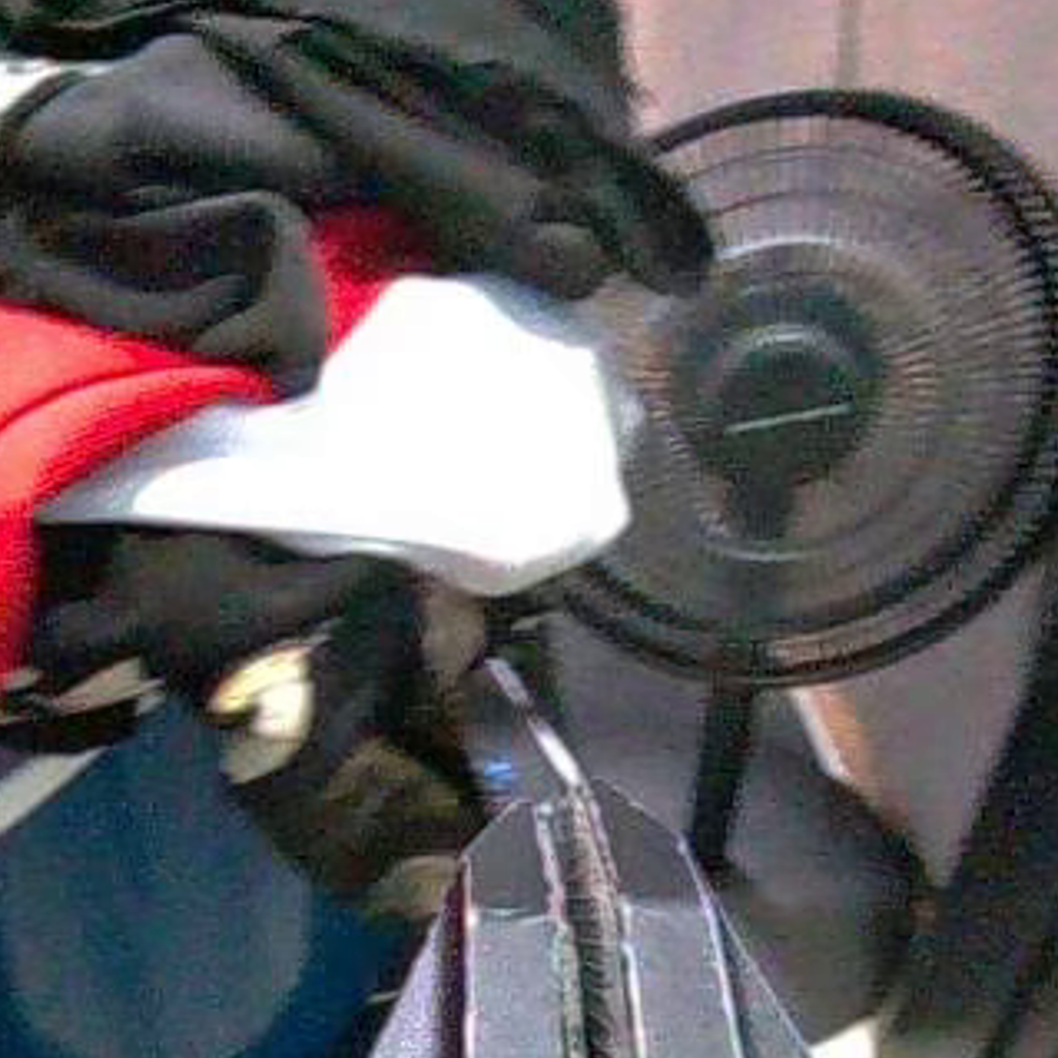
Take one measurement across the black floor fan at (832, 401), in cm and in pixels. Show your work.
Real span ≈ 42.9 cm
Edge pixels: (699, 750), (942, 115)
Span in pixels = √((942 - 699)² + (750 - 115)²) = 680 px
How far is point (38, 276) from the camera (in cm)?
28.4
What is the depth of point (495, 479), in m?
0.31
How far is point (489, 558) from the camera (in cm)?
31.6
